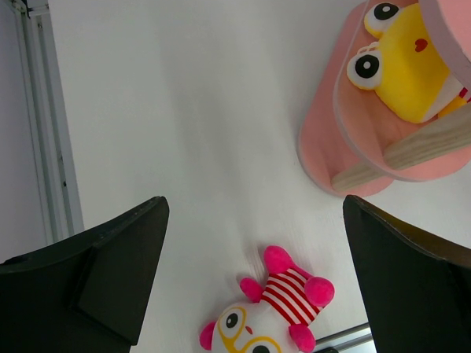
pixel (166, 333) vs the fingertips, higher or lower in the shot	lower
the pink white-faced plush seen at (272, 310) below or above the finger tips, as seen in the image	below
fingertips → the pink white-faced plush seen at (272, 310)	30.1 cm
